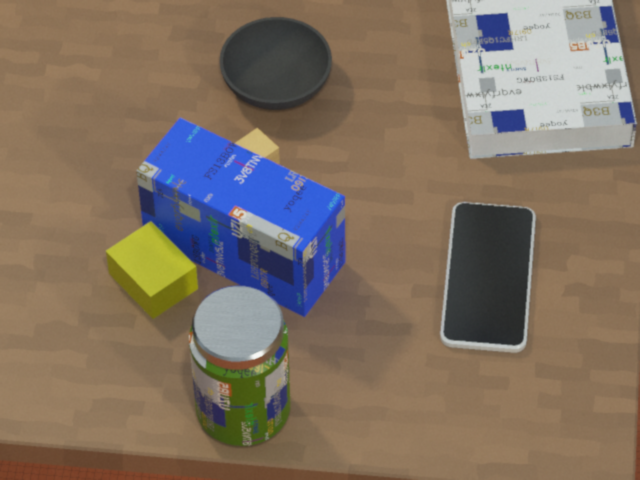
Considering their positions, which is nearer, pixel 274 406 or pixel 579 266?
pixel 274 406

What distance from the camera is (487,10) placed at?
7.146 feet

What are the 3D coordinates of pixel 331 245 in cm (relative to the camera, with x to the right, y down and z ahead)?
(0.9, 0.4, 201.1)

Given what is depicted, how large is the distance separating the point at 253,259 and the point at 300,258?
0.055 meters

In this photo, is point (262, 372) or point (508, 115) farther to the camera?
point (508, 115)

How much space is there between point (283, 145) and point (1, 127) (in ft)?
0.791

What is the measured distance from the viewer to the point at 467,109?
6.937ft

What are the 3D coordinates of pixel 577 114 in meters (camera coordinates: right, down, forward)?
(0.215, -0.105, 2.109)

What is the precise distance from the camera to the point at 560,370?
1.997 metres

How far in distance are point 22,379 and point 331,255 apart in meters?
0.264

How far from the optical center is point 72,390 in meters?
1.991

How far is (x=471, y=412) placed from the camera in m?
1.975

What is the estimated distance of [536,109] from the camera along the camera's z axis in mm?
2113

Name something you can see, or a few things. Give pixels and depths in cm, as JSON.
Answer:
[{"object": "phone", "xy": [488, 277], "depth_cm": 204.1}, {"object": "bowl", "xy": [275, 62], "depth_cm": 218.3}]

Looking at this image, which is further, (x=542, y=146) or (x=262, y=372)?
(x=542, y=146)

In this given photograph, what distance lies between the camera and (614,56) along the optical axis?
7.041 feet

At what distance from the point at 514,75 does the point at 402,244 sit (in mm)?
184

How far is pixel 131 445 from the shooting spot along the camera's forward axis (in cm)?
196.0
